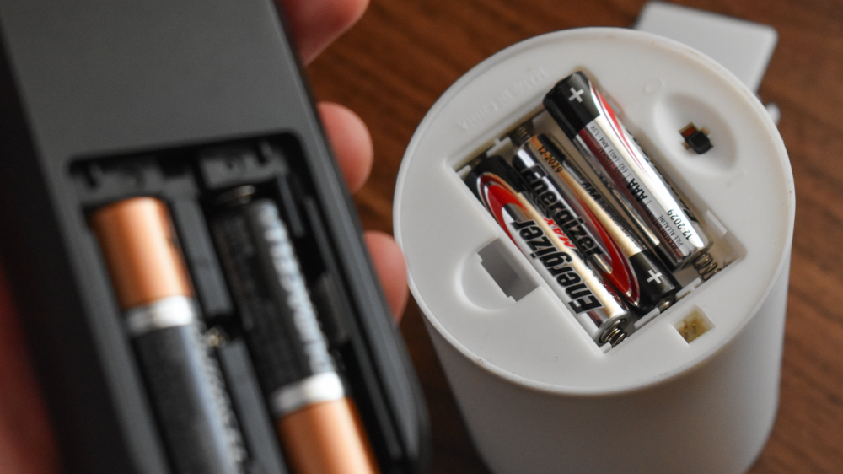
breadth of the black battery body at pixel 548,250: 0.9 cm
object length the energizer max battery at pixel 625,169: 4.1 cm
physical length of the black battery body at pixel 548,250: 4.3 cm
the energizer max battery at pixel 625,169 width (real): 0.9 cm
